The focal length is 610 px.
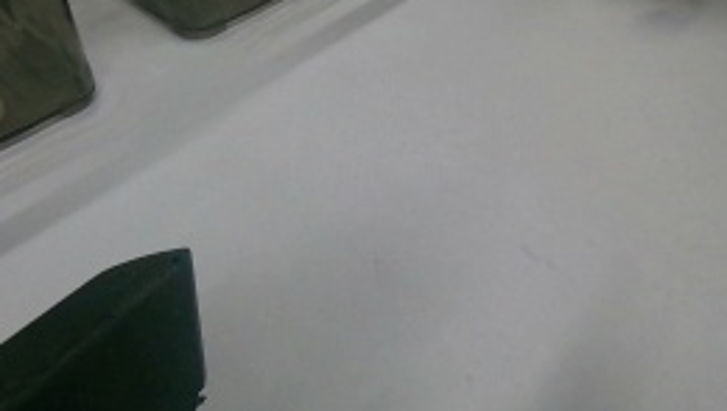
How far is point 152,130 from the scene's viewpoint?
190 millimetres

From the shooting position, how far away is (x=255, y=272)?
15.8 centimetres

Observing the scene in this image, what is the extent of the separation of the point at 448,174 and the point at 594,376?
72 millimetres

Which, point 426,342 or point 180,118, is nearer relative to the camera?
point 426,342

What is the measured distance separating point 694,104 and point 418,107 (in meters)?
0.104

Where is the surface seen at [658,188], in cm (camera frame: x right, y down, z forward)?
(9.4, -0.5, 18.4)

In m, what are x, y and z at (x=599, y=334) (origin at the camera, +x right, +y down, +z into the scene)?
(0.061, 0.033, 0.150)

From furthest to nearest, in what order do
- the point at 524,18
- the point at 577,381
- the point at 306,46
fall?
1. the point at 524,18
2. the point at 306,46
3. the point at 577,381

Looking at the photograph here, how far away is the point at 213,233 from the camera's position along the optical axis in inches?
6.54

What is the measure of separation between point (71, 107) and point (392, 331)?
118 millimetres

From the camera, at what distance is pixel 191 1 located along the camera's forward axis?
0.207 m

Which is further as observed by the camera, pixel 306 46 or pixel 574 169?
pixel 306 46

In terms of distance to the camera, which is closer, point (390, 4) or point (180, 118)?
point (180, 118)

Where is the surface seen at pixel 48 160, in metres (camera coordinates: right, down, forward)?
(-0.086, -0.012, 0.180)

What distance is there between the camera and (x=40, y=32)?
17.1 centimetres

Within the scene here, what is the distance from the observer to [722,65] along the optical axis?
0.229m

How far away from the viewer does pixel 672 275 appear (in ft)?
0.533

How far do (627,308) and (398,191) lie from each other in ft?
0.237

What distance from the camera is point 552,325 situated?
0.151 metres

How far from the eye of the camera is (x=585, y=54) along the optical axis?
22.8 cm

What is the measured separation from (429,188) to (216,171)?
0.061m

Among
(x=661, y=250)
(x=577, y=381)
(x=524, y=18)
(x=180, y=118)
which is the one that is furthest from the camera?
(x=524, y=18)

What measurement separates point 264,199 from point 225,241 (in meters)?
0.017
